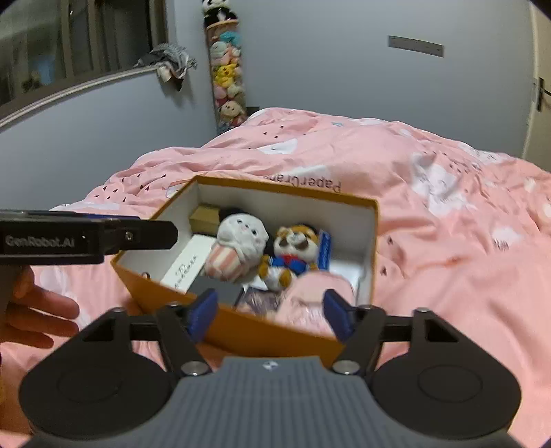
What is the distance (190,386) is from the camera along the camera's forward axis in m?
0.05

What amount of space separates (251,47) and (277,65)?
0.28 meters

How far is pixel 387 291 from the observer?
315 millimetres

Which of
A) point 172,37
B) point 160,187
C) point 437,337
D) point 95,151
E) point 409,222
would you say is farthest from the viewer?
point 172,37

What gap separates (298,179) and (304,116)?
57.1cm

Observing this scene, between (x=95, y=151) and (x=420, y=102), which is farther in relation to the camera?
(x=420, y=102)

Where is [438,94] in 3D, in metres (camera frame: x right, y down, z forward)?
(1.226, -1.020, 1.394)

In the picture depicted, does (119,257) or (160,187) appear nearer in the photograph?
(119,257)

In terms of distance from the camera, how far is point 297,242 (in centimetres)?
36.3

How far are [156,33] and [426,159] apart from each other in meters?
2.09

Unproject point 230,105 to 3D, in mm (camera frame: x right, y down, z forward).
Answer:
(-353, -1080, 1964)

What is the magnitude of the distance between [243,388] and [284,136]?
33.23 inches

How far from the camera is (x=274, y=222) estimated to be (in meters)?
0.43

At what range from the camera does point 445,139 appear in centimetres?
84.1

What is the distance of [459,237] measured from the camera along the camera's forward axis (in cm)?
39.9

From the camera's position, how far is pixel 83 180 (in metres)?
1.17

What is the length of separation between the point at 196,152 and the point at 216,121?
1641mm

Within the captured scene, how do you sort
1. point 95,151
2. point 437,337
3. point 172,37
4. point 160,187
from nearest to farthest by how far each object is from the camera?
point 437,337 < point 160,187 < point 95,151 < point 172,37

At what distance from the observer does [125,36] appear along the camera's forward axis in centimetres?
121.0

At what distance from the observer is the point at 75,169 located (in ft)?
3.61

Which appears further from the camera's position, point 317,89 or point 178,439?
point 317,89

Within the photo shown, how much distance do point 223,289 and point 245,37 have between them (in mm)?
2187

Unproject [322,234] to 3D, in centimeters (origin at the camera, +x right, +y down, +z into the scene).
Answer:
(7.6, 0.2, 38.1)
